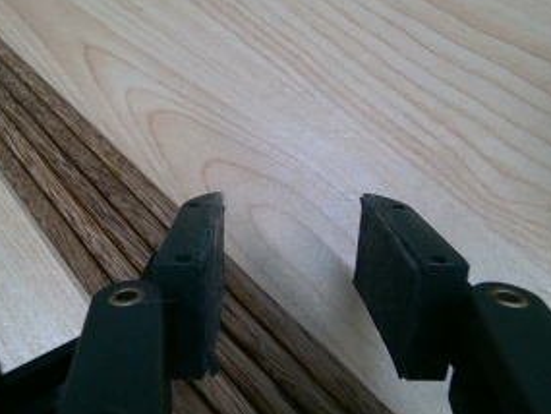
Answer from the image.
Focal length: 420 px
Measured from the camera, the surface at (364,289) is 4.1 inches away.
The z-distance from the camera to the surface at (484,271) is 4.5 inches.
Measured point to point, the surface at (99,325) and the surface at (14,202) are 3.5 inches apart.
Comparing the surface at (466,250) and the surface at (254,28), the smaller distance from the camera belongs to the surface at (466,250).
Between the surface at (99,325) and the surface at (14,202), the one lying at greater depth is the surface at (14,202).
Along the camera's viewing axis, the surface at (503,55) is 6.1 inches out.
